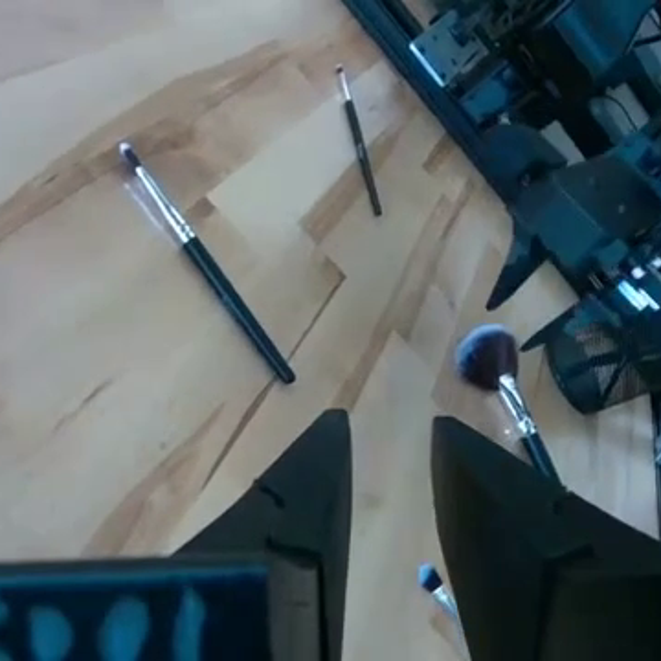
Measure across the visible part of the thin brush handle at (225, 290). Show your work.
Actual size ≈ 8.2 cm
Opposite edges: (189, 241), (291, 381)
Size in pixels = sqrt((291 - 189)^2 + (381 - 241)^2) = 173 px
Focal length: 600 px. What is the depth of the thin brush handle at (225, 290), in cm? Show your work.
Distance = focal length * actual size / size in pixels = 600 * 8.2 / 173 = 28.4 cm
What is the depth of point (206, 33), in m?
0.37
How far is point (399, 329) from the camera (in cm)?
37.4
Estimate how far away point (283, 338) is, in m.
0.30
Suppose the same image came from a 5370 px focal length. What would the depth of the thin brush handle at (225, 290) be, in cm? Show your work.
Distance = focal length * actual size / size in pixels = 5370 * 8.2 / 173 = 254.5 cm
